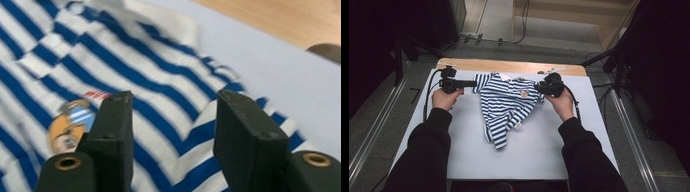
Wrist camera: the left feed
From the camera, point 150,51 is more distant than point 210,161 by 1.4 in.
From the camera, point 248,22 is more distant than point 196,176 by 5.2 in.
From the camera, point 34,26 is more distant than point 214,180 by 1.8 in.
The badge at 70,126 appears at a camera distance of 6.2 in.
